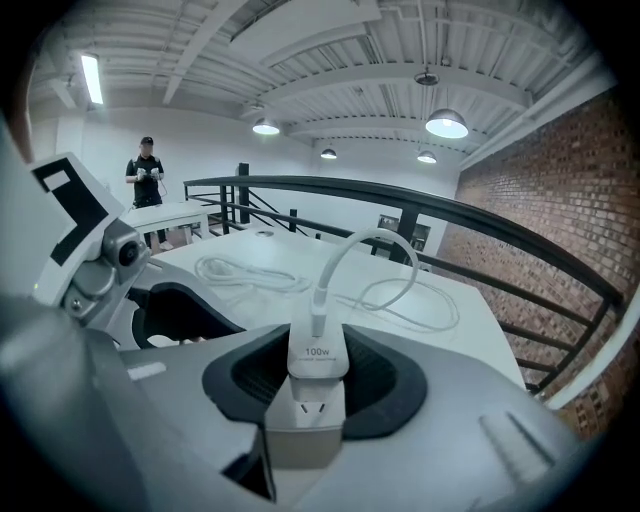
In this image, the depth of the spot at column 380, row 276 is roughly 1ft.
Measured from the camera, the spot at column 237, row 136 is 10ft away.
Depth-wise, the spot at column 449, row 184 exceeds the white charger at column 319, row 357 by 11ft.
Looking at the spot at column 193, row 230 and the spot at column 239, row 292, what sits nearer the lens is the spot at column 239, row 292.
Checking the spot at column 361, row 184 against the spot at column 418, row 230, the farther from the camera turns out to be the spot at column 418, row 230.
